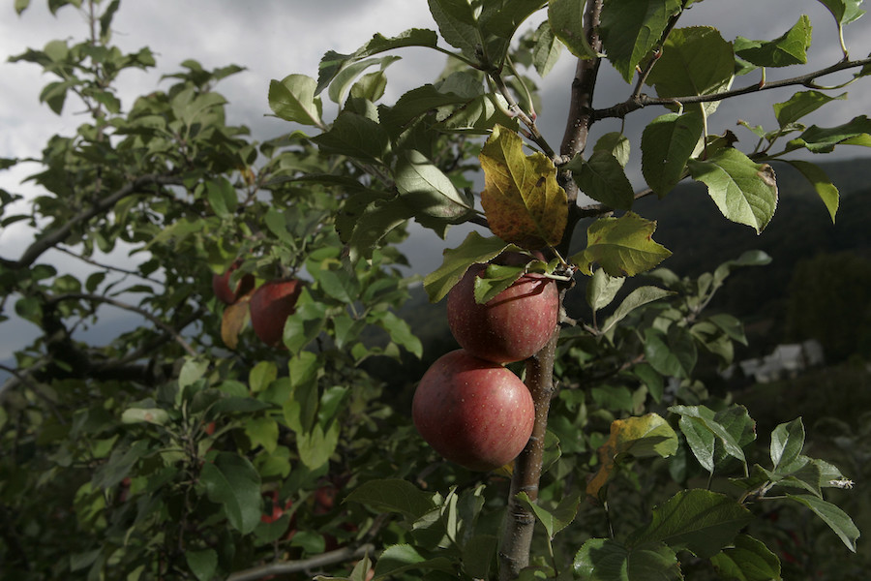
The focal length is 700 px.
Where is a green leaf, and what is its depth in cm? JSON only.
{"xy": [694, 523], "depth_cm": 40.4}
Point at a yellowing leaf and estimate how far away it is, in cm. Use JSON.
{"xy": [521, 193], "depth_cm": 40.4}
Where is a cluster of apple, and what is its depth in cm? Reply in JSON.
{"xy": [480, 375], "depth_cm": 47.9}
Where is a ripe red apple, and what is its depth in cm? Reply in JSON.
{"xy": [473, 411], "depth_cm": 46.5}
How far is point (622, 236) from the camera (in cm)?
39.9
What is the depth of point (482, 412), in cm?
45.9
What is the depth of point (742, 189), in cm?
38.2
